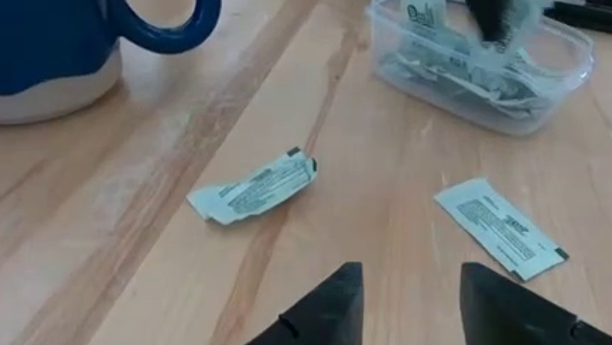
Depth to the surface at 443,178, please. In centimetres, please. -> 23.9
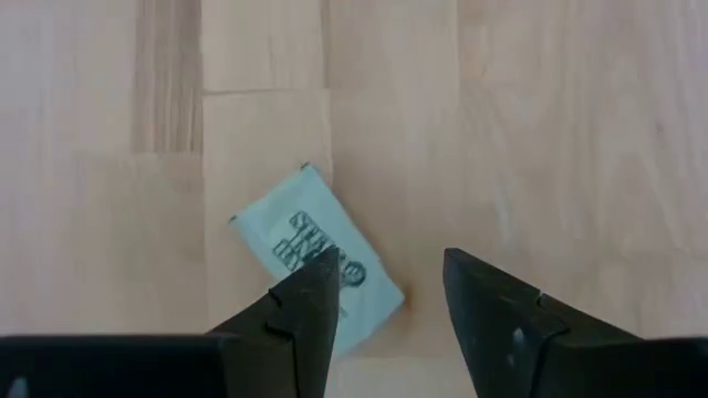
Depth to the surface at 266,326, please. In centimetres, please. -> 6.1
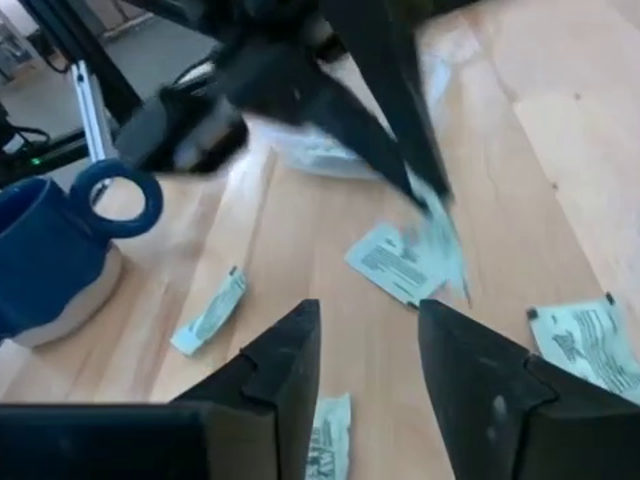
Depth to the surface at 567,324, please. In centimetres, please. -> 17.0
